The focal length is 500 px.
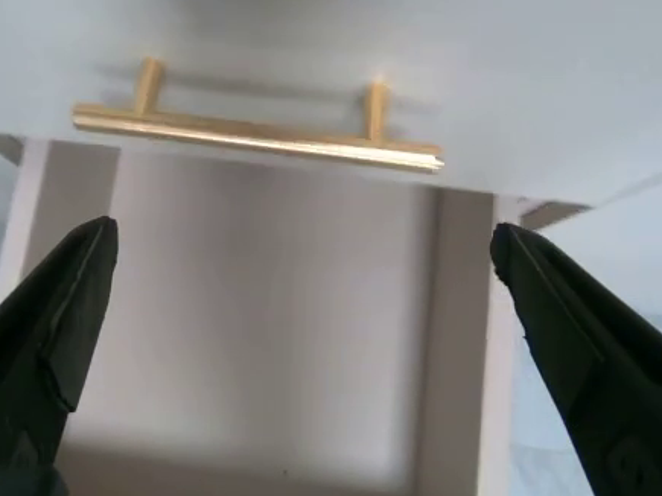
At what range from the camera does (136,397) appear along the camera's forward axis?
0.445 meters

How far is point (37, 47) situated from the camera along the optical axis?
216 millimetres

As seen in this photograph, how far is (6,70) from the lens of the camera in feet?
0.779

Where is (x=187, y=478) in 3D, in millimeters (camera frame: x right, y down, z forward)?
(-132, 212, 440)

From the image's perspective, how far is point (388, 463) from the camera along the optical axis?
0.454 metres

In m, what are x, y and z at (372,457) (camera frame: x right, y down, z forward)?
(0.035, 0.189, 0.453)

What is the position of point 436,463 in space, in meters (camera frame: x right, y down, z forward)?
(0.084, 0.177, 0.417)

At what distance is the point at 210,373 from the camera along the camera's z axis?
46.1 cm

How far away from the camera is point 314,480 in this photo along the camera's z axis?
1.464ft

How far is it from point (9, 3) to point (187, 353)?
1.122 ft

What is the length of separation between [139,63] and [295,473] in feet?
1.217

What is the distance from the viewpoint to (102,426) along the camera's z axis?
0.436 meters

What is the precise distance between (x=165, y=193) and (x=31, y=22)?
0.948 ft

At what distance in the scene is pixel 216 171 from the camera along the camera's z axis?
48.4 centimetres

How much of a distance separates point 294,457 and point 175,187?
281mm

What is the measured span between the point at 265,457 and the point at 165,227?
0.239 meters

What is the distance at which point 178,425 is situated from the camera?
1.463ft
